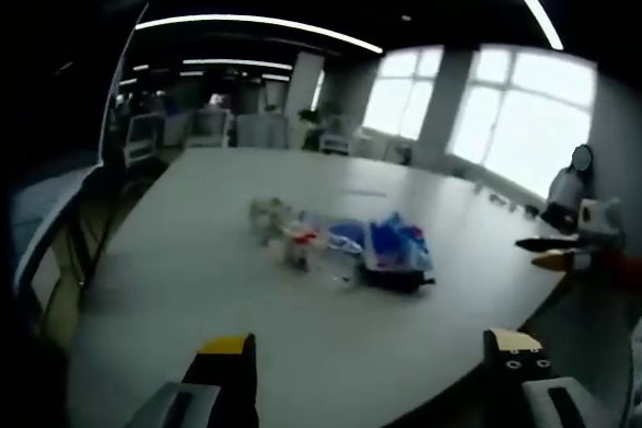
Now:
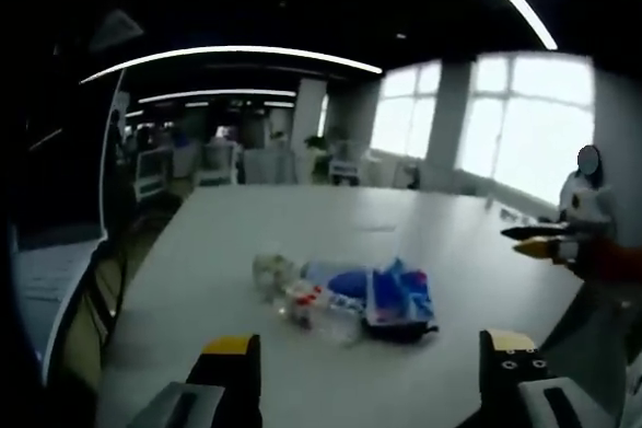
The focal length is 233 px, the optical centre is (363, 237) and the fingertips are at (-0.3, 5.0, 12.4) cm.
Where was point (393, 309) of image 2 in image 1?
[392, 255]
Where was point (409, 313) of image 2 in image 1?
[409, 259]
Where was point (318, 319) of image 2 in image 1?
[316, 260]
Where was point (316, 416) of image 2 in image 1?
[314, 361]
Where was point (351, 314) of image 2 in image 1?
[350, 257]
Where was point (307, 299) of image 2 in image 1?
[306, 238]
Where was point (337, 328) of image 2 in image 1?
[335, 271]
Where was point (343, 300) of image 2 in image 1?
[343, 241]
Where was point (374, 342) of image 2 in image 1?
[371, 288]
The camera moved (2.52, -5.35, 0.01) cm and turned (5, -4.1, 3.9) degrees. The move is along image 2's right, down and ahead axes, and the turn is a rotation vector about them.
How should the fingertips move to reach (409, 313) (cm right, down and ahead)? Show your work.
Same point in image 1: (409, 259)
Lens distortion: too large to triangulate
Depth by eye ≈ 31.5 cm
Right of the camera ≈ 6.6 cm
Down from the camera ≈ 10.9 cm
Offset = (right, down, depth) - fingertips = (6.6, 10.9, 31.5) - (-0.3, 5.0, 12.4) = (6.9, 5.9, 19.1) cm
Between the fingers? no
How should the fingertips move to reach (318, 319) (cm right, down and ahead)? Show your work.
Same point in image 1: (316, 260)
Lens distortion: too large to triangulate
Depth by eye ≈ 31.1 cm
Right of the camera ≈ -6.3 cm
Down from the camera ≈ 11.6 cm
Offset = (right, down, depth) - fingertips = (-6.3, 11.6, 31.1) - (-0.3, 5.0, 12.4) = (-6.0, 6.6, 18.7) cm
Between the fingers? no
